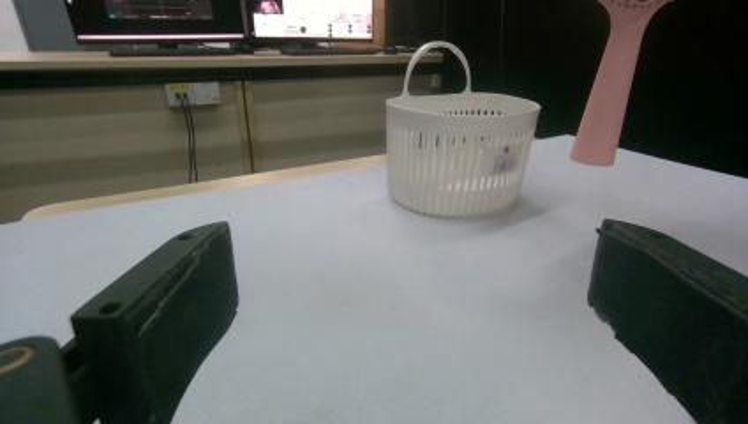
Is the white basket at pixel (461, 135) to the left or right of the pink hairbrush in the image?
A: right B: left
B
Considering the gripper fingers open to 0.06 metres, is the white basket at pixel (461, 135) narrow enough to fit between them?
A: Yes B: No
B
